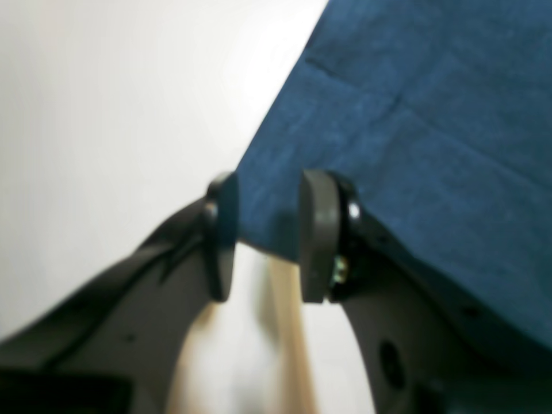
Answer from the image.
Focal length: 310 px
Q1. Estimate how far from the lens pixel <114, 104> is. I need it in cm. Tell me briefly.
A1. In this image, the depth of pixel <114, 104> is roughly 15cm.

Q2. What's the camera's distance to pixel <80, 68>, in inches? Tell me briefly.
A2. Pixel <80, 68> is at a depth of 6in.

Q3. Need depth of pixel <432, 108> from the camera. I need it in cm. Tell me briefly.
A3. The distance from the camera to pixel <432, 108> is 14cm.

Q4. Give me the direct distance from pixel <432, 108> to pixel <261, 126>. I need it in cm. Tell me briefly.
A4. The distance separating pixel <432, 108> and pixel <261, 126> is roughly 8cm.

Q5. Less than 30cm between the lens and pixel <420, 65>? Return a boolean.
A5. true

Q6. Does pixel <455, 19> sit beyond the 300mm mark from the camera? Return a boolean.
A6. false

